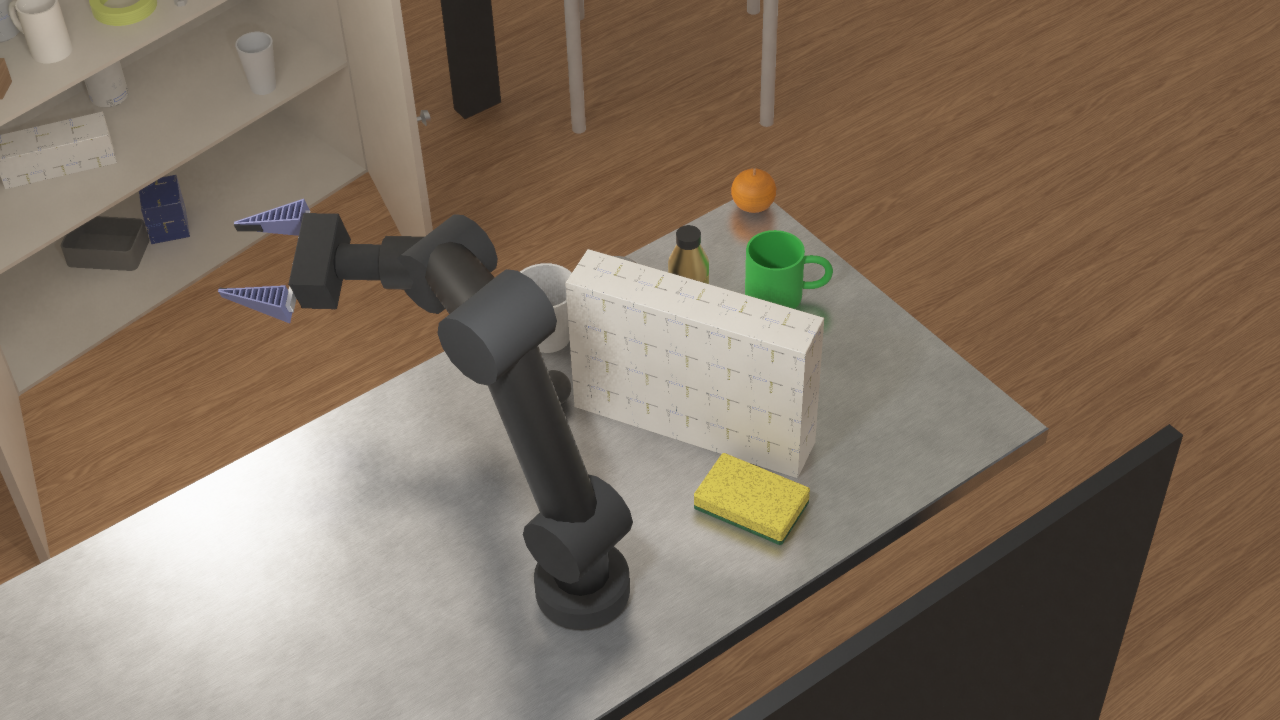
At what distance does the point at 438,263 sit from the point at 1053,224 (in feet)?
5.89

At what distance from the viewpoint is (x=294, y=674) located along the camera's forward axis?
193.5 centimetres

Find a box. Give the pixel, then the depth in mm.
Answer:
[694,361], 2037 mm

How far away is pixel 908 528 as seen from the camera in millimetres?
2076

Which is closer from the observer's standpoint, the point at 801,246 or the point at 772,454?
the point at 772,454

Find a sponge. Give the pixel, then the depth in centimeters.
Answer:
[751, 498], 205.2 centimeters

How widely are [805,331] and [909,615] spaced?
1.118ft

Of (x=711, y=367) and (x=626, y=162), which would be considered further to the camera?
(x=626, y=162)

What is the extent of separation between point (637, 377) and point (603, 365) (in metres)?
0.04

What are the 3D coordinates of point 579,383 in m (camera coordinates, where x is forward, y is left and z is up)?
(2.152, 0.072, -0.028)

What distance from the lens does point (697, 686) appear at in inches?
108.57

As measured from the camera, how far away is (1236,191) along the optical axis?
3498 millimetres

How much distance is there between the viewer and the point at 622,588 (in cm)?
196.1

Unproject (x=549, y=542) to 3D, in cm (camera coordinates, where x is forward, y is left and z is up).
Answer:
(188.2, 9.4, -18.9)

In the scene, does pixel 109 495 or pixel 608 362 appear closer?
pixel 608 362

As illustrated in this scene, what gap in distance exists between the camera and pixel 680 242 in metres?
2.16

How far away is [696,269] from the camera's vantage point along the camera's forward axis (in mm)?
2185

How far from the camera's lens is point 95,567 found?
2039 mm

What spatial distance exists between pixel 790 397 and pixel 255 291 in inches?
24.35
